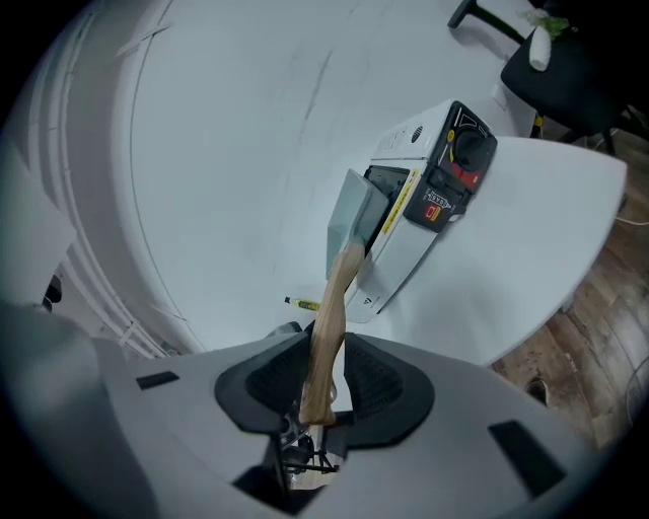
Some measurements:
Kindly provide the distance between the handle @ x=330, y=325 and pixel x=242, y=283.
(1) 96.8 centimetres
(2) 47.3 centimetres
(1)

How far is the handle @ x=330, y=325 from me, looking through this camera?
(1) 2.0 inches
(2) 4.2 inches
(2)

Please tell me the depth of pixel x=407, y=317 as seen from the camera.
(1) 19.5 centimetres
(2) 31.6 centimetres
(1)

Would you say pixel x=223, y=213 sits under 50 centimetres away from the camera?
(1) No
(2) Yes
(1)

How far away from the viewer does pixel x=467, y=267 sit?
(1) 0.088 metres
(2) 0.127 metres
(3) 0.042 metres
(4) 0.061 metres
(2)

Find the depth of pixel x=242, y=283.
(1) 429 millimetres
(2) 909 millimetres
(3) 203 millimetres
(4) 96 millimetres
(2)

